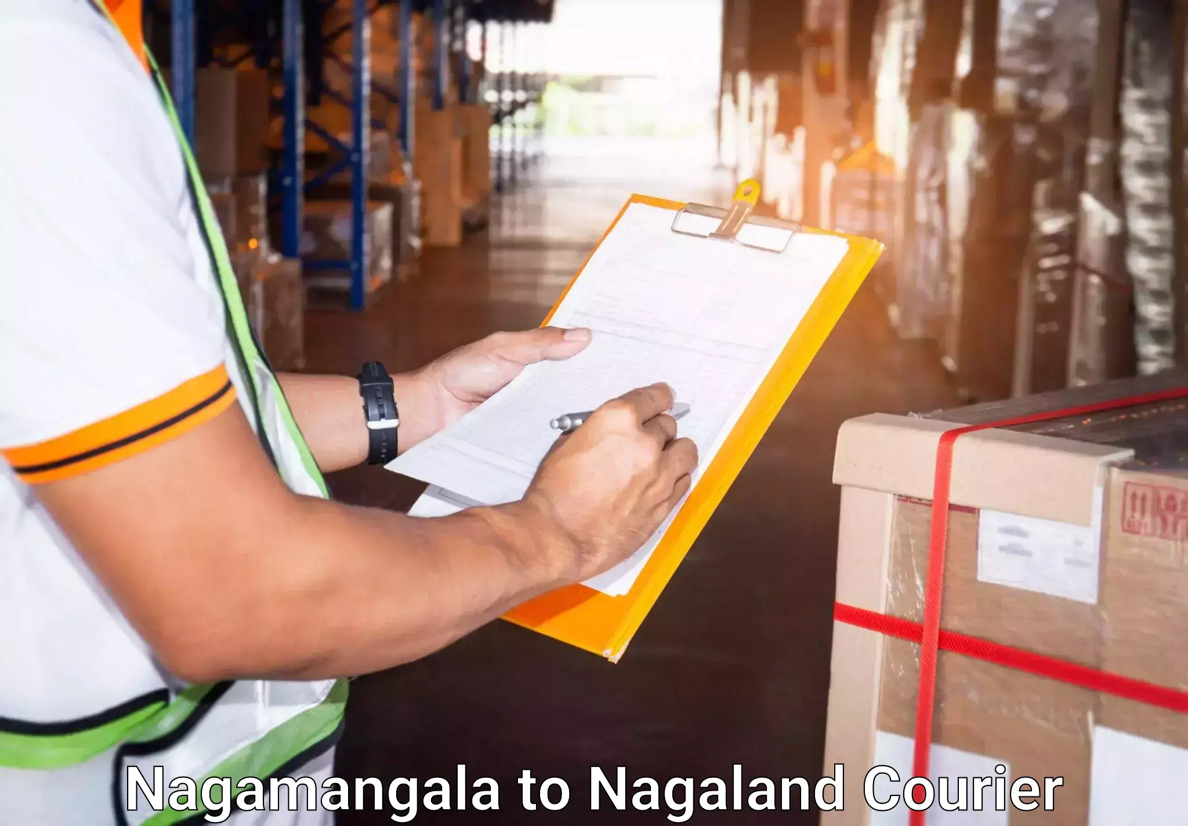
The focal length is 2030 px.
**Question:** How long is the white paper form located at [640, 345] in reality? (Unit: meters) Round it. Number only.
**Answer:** 0.32

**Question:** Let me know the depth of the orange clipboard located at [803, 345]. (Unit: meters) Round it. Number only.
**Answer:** 1.31

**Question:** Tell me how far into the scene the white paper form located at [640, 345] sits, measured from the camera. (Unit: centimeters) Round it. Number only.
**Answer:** 136

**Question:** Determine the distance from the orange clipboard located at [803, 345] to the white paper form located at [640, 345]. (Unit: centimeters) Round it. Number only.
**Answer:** 11

